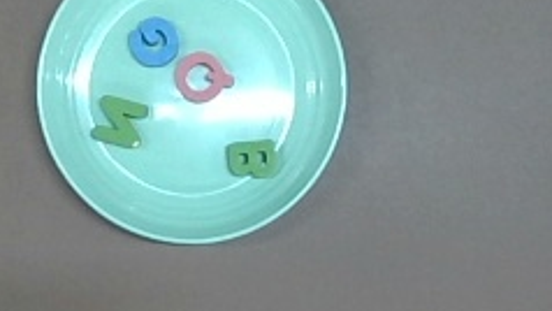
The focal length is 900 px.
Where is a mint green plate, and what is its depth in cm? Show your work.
Position in the image: (195, 158)
Endpoints: (38, 87), (344, 87)
Apparent span = 344 − 38 = 306 px
True span ≈ 19.7 cm
Distance = focal length × true span / apparent span = 900 × 19.7 / 306 = 57.9 cm
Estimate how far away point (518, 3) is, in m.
0.591
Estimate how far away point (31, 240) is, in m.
0.605
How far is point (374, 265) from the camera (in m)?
0.605
